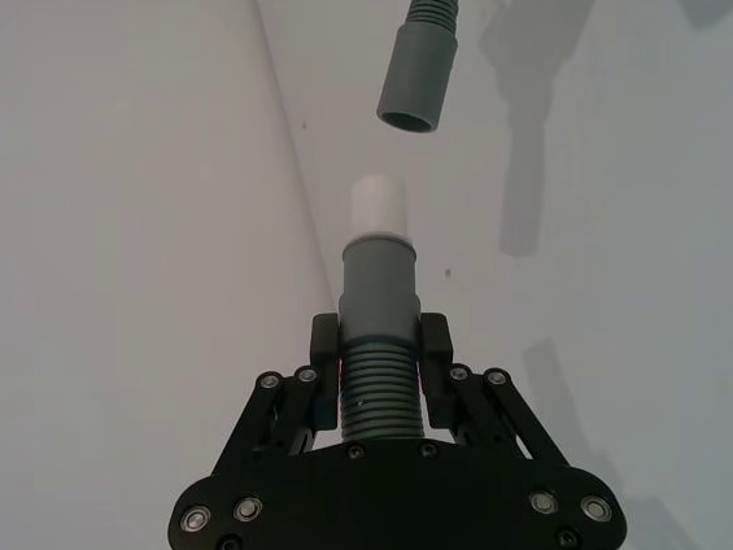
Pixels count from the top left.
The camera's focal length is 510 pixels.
Input: By what amount is the spot at pixel (655, 384) deeper than the spot at pixel (348, 502)?
A. 10 cm
B. 5 cm
Output: A
Input: So how far away from us is the spot at pixel (354, 488) in this picture?
A. 4 cm
B. 11 cm
C. 7 cm
Output: B
Input: between the spot at pixel (596, 511) and the open cuff at (418, 86) which is further from camera
A. the spot at pixel (596, 511)
B. the open cuff at (418, 86)
Output: B
Input: Between the spot at pixel (436, 467) and the open cuff at (418, 86), what's the distance?
A. 8 cm
B. 13 cm
C. 4 cm
D. 24 cm
Output: B
